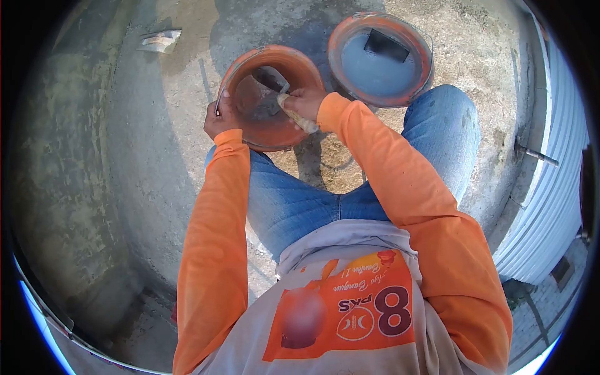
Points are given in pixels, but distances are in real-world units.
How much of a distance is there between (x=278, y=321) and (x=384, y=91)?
1.695ft

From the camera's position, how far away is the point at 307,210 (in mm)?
374

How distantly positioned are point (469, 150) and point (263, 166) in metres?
0.405

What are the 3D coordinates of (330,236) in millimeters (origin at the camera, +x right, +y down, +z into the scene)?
(47, 74, 315)

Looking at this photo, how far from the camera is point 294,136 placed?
0.471 metres

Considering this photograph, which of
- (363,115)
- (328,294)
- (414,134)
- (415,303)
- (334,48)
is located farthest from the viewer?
(334,48)

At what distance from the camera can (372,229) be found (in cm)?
29.4

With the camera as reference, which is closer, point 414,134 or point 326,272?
point 326,272

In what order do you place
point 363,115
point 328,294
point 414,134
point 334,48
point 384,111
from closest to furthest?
1. point 328,294
2. point 363,115
3. point 414,134
4. point 334,48
5. point 384,111

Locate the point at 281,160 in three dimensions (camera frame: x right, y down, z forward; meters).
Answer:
(-0.069, -0.108, 0.626)

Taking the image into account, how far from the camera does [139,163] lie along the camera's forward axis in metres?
0.743

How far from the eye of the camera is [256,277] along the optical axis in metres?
0.896

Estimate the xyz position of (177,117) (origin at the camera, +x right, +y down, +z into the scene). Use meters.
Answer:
(-0.517, -0.309, 0.624)

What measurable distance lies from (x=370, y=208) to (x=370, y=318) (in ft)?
0.659

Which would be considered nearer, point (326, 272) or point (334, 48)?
point (326, 272)

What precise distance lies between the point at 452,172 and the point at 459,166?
0.017m

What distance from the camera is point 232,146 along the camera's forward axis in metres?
0.335

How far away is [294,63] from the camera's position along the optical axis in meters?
0.374

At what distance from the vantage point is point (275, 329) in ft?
0.566

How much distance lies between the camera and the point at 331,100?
0.255 metres

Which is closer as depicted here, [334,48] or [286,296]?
[286,296]

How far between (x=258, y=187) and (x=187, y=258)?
0.199 meters

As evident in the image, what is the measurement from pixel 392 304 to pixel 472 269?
9.5 cm
